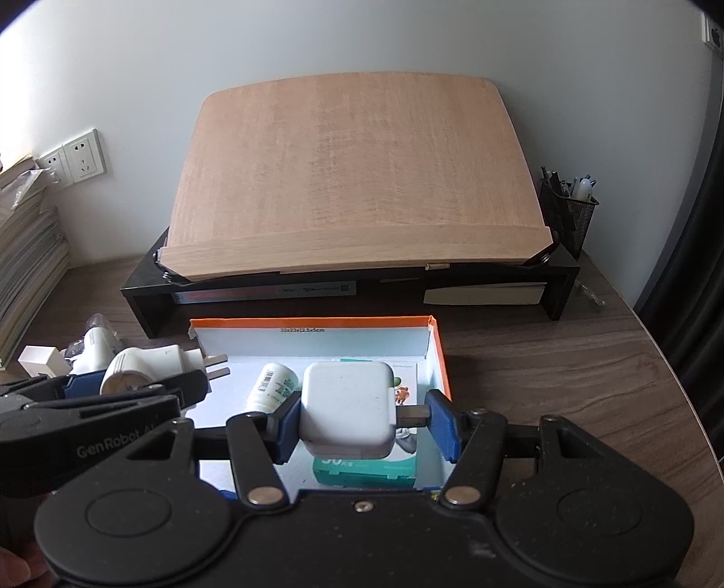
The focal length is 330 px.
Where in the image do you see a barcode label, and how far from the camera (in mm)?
[272, 385], 254 mm

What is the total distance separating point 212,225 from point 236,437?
276 millimetres

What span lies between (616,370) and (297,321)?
0.331m

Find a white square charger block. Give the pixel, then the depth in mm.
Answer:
(346, 410), 122 mm

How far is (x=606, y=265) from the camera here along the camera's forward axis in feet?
1.803

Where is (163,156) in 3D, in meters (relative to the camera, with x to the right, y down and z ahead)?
(-0.298, -0.239, 0.395)

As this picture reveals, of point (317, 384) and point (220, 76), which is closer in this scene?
point (317, 384)

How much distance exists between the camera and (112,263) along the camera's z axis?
0.485 metres

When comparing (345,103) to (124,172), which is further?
(124,172)

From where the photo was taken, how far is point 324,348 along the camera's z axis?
0.999 ft

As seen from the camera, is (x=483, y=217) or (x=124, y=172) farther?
(x=124, y=172)

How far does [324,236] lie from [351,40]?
278 millimetres

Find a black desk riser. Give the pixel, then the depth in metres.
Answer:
(561, 276), 0.312 metres

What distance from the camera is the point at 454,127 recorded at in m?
0.322

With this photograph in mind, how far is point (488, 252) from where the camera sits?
27.5 centimetres

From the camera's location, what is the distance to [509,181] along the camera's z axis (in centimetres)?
30.8

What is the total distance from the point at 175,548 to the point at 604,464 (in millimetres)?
86

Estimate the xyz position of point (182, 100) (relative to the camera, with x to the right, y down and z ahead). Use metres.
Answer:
(-0.250, -0.299, 0.345)

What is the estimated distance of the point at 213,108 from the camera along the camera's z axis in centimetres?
33.6

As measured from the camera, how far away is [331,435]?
4.59 inches
